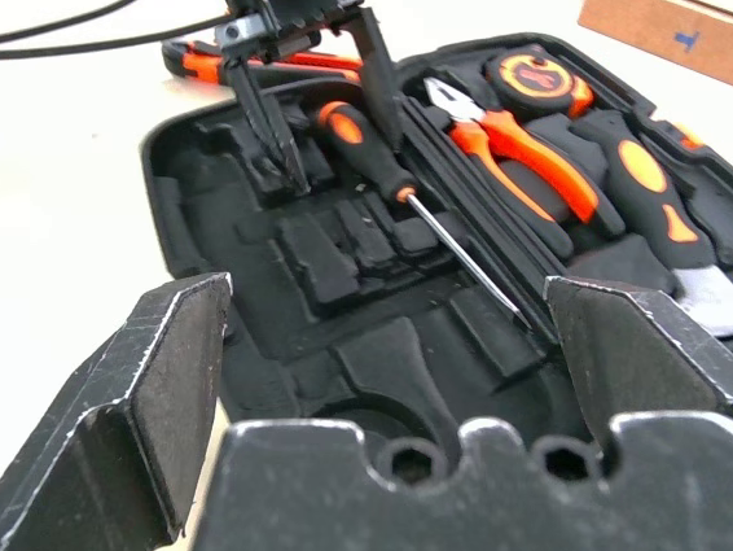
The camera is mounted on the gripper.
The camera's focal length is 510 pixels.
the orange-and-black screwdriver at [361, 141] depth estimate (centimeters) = 28.2
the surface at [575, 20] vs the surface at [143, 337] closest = surface at [143, 337]
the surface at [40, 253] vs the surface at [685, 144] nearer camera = surface at [40, 253]
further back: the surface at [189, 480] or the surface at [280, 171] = surface at [280, 171]
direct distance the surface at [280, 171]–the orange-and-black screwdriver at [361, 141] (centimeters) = 4.8
